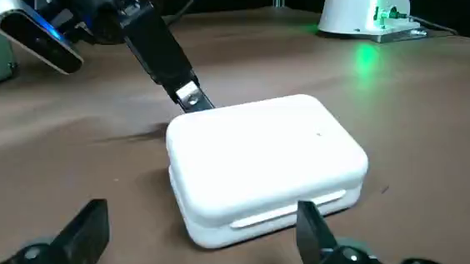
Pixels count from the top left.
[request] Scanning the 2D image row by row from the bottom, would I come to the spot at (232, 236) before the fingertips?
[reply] yes
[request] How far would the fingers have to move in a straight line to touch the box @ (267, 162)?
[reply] 4.1 centimeters
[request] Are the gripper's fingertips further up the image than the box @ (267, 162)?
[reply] no
